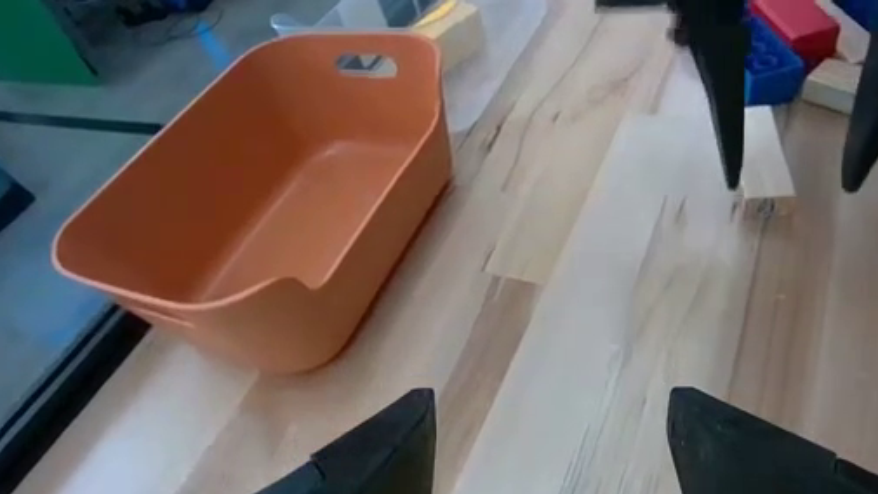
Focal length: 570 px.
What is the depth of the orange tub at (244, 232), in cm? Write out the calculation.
Real size ≈ 15.5 cm
Opposite edges: (179, 115), (400, 254)
Size in the image = √((400 - 179)² + (254 - 115)²) = 261 px
Depth = focal length · real size / size in the image = 570 · 15.5 / 261 = 33.9 cm
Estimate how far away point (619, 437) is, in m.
0.242
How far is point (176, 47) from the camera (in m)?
2.643
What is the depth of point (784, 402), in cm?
23.5
